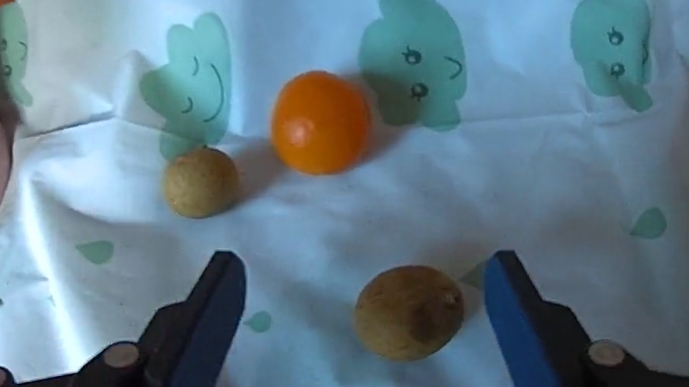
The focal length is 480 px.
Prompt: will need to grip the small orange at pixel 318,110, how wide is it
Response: 0.034m

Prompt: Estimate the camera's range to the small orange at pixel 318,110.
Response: 0.162m

